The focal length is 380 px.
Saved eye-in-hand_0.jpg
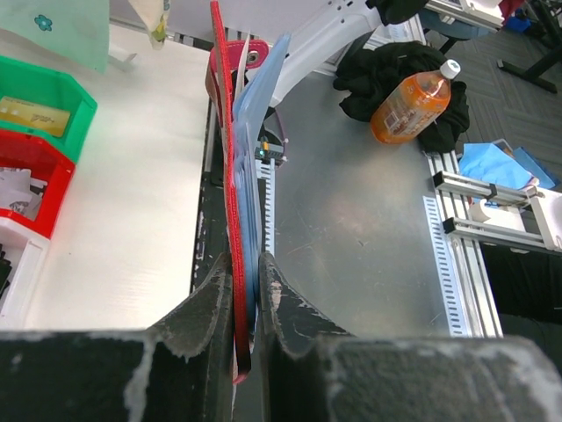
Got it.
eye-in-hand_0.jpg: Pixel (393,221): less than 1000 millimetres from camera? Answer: Yes.
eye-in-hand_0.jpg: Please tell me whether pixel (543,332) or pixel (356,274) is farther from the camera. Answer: pixel (543,332)
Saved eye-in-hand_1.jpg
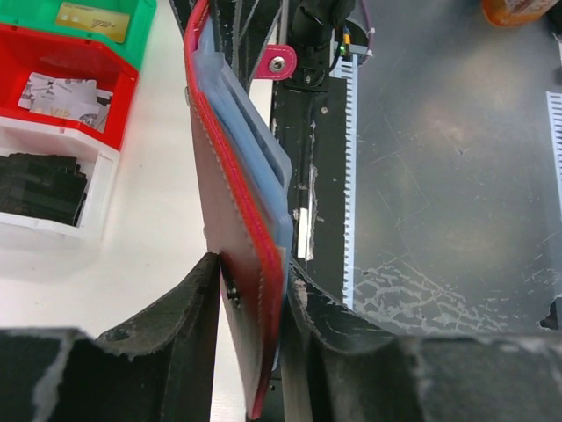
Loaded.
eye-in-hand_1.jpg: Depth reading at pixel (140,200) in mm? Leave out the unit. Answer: 494
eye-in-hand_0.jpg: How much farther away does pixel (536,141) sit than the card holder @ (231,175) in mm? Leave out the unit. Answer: 2738
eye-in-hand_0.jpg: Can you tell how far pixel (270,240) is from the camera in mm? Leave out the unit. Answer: 637
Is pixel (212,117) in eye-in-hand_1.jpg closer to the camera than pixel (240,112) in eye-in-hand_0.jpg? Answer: Yes.
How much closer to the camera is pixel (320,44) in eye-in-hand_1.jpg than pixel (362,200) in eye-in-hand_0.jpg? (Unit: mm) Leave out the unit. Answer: 175
